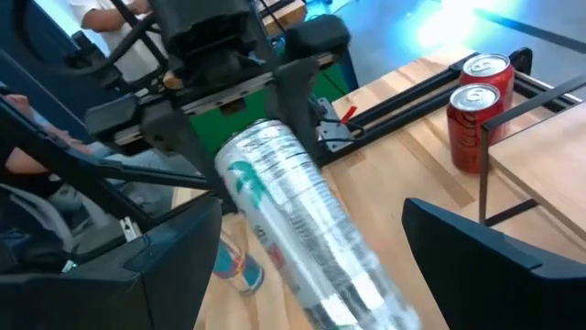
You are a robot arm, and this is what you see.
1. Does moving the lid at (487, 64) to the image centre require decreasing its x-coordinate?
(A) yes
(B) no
A
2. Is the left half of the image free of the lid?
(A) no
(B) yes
B
